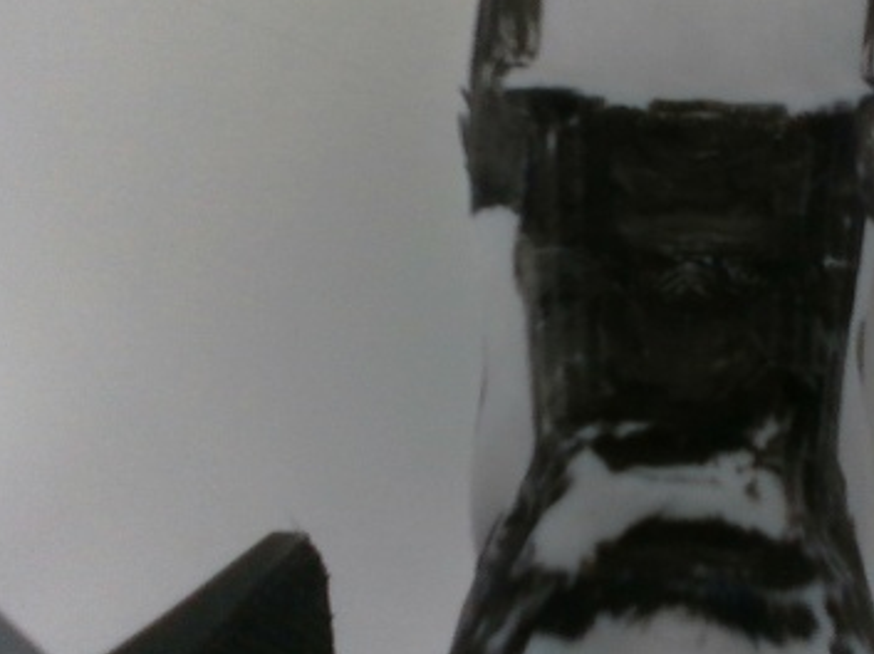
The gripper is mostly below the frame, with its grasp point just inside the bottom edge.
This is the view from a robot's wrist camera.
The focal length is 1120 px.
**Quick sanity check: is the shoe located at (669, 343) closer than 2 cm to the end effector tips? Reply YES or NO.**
NO

